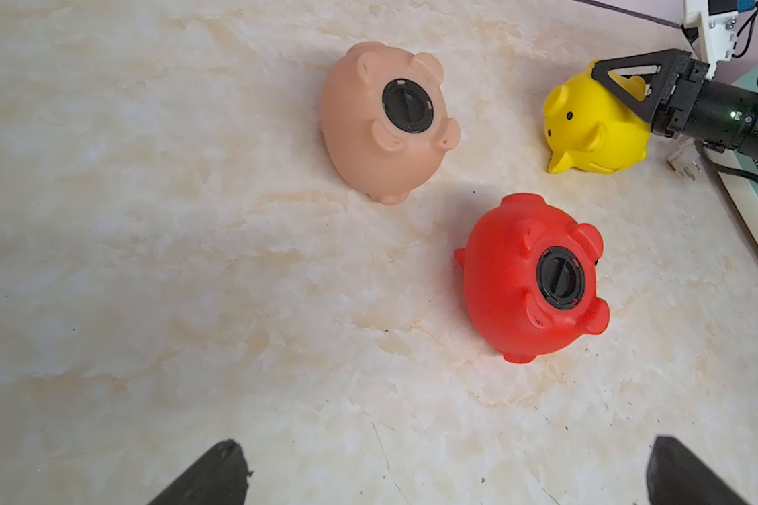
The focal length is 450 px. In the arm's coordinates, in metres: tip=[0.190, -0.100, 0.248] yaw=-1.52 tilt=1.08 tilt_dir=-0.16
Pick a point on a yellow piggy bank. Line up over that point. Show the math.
Yellow piggy bank: at (595, 134)
Going straight down, the gripper lands at: (299, 502)
Gap right in the picture ~ 0.226 m
Gap up in the picture ~ 0.292 m
Picture right, in the arm's axes = (cos(yaw), sin(yaw)) = (cos(-1.52), sin(-1.52)) = (0.051, -0.999)
Picture up, in the arm's axes = (-sin(yaw), cos(yaw)) = (0.999, 0.051)
Move = gap right * picture right + gap up * picture up = 0.226 * (0.051, -0.999) + 0.292 * (0.999, 0.051) = (0.303, -0.211) m
New position = tip + move = (0.190, -0.100) + (0.303, -0.211) = (0.493, -0.311) m
Distance to move = sqrt(0.303**2 + (-0.211)**2) = 0.369 m
Already lined up (within 0.02 m)? 0.369 >= 0.02, so no
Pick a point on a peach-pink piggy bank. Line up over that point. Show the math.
Peach-pink piggy bank: at (390, 131)
Going straight down, the gripper lands at: (299, 502)
Gap right in the picture ~ 0.017 m
Gap up in the picture ~ 0.214 m
Picture right, in the arm's axes = (cos(yaw), sin(yaw)) = (cos(-1.52), sin(-1.52)) = (0.051, -0.999)
Picture up, in the arm's axes = (-sin(yaw), cos(yaw)) = (0.999, 0.051)
Move = gap right * picture right + gap up * picture up = 0.017 * (0.051, -0.999) + 0.214 * (0.999, 0.051) = (0.215, -0.006) m
New position = tip + move = (0.190, -0.100) + (0.215, -0.006) = (0.405, -0.106) m
Distance to move = sqrt(0.215**2 + (-0.006)**2) = 0.215 m
Already lined up (within 0.02 m)? 0.215 >= 0.02, so no
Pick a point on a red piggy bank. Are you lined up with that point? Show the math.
Red piggy bank: at (528, 257)
Going straight down, the gripper lands at: (299, 502)
Gap right in the picture ~ 0.122 m
Gap up in the picture ~ 0.138 m
Picture right, in the arm's axes = (cos(yaw), sin(yaw)) = (cos(-1.52), sin(-1.52)) = (0.051, -0.999)
Picture up, in the arm's axes = (-sin(yaw), cos(yaw)) = (0.999, 0.051)
Move = gap right * picture right + gap up * picture up = 0.122 * (0.051, -0.999) + 0.138 * (0.999, 0.051) = (0.144, -0.115) m
New position = tip + move = (0.190, -0.100) + (0.144, -0.115) = (0.334, -0.215) m
Distance to move = sqrt(0.144**2 + (-0.115)**2) = 0.184 m
Lined up (within 0.02 m)? 0.184 >= 0.02, so no
